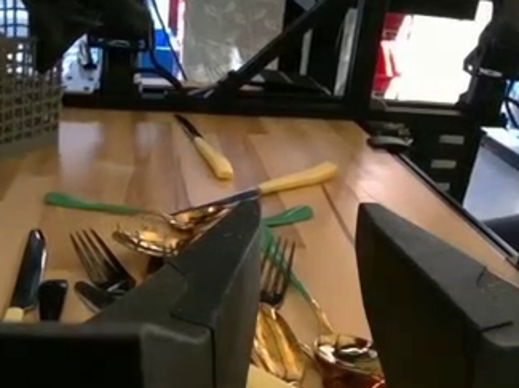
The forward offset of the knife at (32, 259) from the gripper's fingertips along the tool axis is 23.9 cm.
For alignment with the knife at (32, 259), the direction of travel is left.
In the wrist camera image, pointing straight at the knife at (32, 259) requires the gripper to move down.
